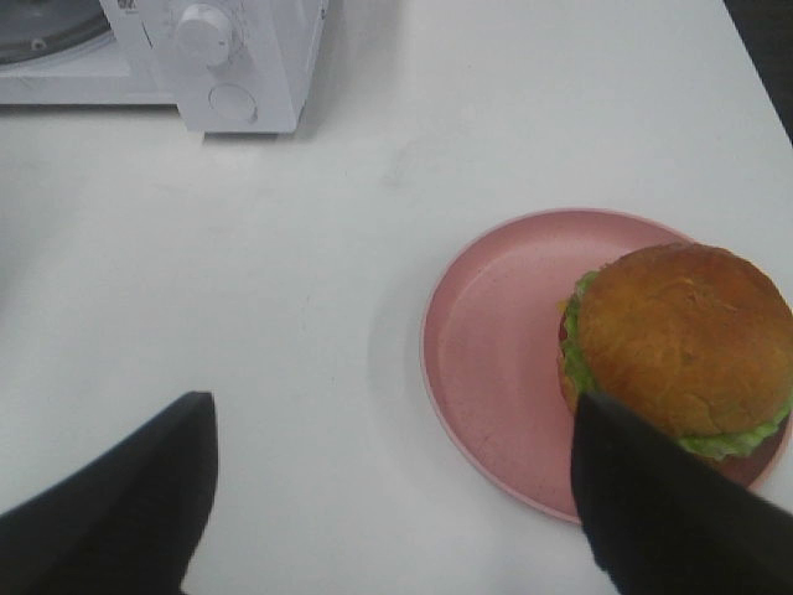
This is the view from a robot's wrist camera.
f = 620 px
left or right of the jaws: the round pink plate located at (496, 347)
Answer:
right
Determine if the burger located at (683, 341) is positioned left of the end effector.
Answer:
No.
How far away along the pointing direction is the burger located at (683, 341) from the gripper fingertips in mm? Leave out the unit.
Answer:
153
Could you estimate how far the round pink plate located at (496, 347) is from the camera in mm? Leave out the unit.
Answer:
393
